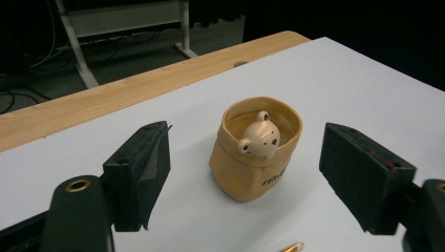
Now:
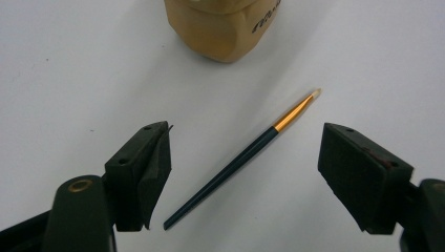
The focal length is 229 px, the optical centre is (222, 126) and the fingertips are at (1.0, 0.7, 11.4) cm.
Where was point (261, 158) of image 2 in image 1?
out of view
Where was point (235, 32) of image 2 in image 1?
[252, 179]
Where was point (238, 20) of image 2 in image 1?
[257, 172]
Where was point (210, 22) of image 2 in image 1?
[239, 168]
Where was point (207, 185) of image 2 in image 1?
out of view
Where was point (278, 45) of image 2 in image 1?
[277, 202]
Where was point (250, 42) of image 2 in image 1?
[259, 191]
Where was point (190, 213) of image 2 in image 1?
out of view
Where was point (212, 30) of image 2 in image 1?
[238, 174]
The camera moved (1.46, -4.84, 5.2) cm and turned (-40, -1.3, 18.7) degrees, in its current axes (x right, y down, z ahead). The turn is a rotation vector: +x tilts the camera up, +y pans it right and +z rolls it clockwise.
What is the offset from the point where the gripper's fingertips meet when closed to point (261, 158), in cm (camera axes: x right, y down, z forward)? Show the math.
Match in image 1: out of view, so can't triangulate
Estimated depth ≈ 16.6 cm
Right of the camera = (x − centre x) × depth ÷ focal length = (261 − 222) × 16.6 ÷ 229 = 2.8 cm
Down from the camera = (y − centre y) × depth ÷ focal length = (158 − 126) × 16.6 ÷ 229 = 2.3 cm
From the fingertips = (right, down, depth) − fingertips = (2.8, 2.3, 16.6) − (1.0, 0.7, 11.4) = (1.8, 1.6, 5.2) cm
Would closing now pinch that exact spot? no
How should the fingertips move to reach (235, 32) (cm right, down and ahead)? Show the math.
Match in image 1: (252, 179)
Lens distortion: small
Without the rotation = (252, 179) rotated by (40, 1.3, -18.7) degrees = (249, -3)
Parallax in y = -3 − 32 = -35 px
Pixels from centre = -3 − 126 = -129 px
Depth = (focal length × move down − pixels from centre × move ahead) ÷ parallax = (229 × (-4.84) − (-129) × 5.2) ÷ (-35) = (-1108.36 − (-670.8)) ÷ (-35) = -437.56 ÷ (-35) = 12.5 cm
Right of the camera = (x − centre x) × depth ÷ focal length = (235 − 222) × 12.5 ÷ 229 = 0.7 cm
Down from the camera = (y − centre y) × depth ÷ focal length = (32 − 126) × 12.5 ÷ 229 = -5.1 cm
From the fingertips = (right, down, depth) − fingertips = (0.7, -5.1, 12.5) − (1.0, 0.7, 11.4) = (-0.3, -5.8, 1.1) cm
Would closing now pinch that exact spot? no
